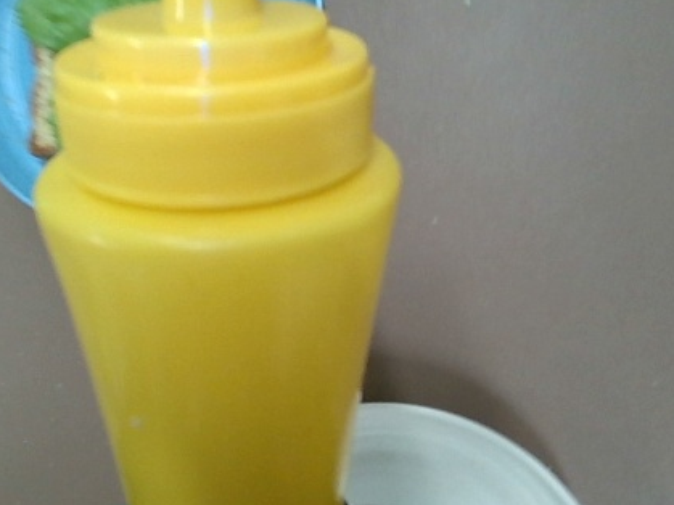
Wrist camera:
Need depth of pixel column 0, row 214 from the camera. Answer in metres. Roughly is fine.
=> Depth: 0.33m.
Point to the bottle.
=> column 217, row 319
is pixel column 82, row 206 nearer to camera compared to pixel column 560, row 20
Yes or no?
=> yes
